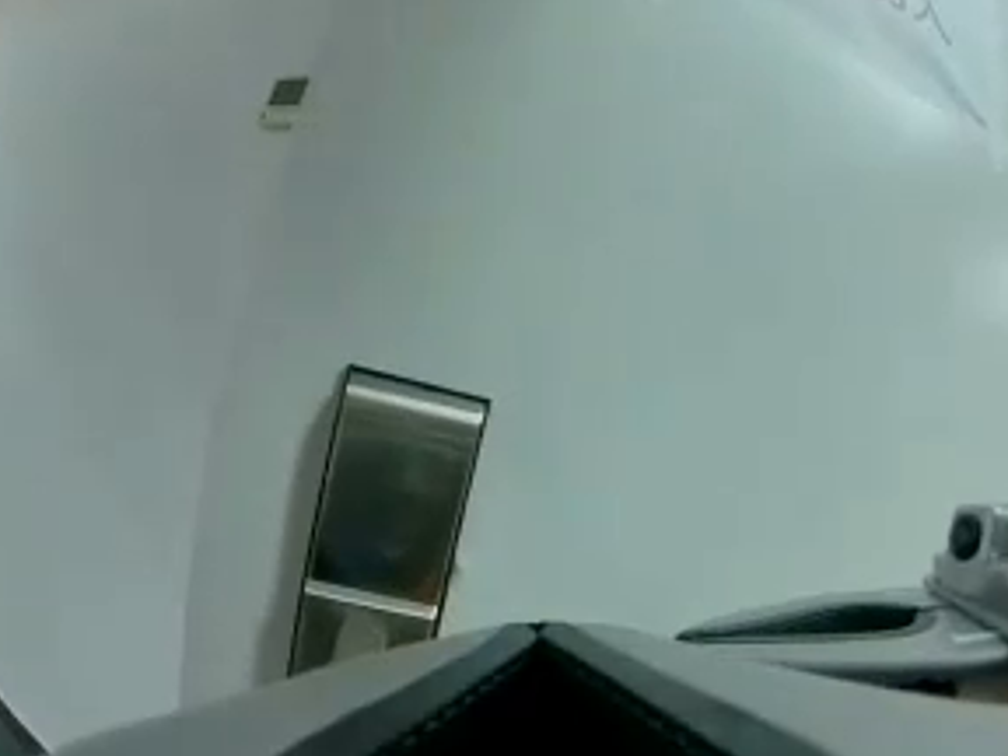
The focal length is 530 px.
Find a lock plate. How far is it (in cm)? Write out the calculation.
Position in the image: (383, 523)
Endpoints: (314, 517), (458, 549)
Size in pixels = sqrt((458 - 314)^2 + (549 - 517)^2) = 148 px
Real size ≈ 6.0 cm
Depth = focal length * real size / size in pixels = 530 * 6.0 / 148 = 21.5 cm
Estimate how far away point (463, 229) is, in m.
0.216
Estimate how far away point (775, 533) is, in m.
0.244
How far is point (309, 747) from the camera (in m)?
0.062
